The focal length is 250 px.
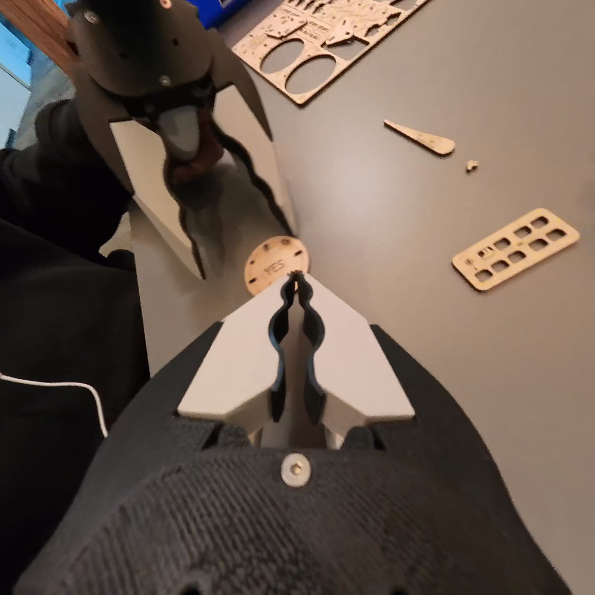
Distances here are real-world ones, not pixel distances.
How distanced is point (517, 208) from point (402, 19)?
0.213m

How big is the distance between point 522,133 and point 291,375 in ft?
0.686

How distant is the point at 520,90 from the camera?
0.542 feet

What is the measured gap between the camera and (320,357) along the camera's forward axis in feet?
0.263

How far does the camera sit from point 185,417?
0.209 ft

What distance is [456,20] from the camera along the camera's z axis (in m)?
0.204

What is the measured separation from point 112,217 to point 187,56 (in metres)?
0.241

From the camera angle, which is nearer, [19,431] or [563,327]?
[563,327]

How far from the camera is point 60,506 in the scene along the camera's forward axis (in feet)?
0.513

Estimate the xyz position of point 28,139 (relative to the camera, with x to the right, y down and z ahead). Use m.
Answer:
(-2.977, -1.748, 2.758)

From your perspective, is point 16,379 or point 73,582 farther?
point 16,379

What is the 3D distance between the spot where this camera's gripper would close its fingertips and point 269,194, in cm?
7.1

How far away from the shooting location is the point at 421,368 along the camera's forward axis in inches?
3.03

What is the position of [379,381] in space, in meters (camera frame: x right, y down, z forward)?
(0.024, 0.024, 0.073)

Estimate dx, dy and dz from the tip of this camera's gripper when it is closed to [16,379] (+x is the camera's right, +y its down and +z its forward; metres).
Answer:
(-0.181, 0.067, 0.008)

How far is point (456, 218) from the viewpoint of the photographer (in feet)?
0.505

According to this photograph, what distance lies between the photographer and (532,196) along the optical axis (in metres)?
0.142

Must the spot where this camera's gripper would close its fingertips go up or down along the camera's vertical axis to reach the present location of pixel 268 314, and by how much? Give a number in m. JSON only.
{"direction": "down", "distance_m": 0.021}

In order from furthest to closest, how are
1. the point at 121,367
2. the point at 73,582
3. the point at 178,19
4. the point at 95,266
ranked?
the point at 95,266
the point at 121,367
the point at 178,19
the point at 73,582

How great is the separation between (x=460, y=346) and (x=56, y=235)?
1.392 feet

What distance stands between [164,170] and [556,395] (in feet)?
0.790

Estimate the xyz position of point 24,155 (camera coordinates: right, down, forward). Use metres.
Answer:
(-0.294, -0.153, 0.269)

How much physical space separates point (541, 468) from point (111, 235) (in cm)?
45.6

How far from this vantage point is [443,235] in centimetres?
15.3

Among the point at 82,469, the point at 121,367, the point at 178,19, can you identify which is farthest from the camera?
the point at 121,367

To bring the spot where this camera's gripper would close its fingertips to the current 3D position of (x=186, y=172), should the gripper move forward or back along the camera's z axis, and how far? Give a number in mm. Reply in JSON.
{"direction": "forward", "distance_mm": 65}
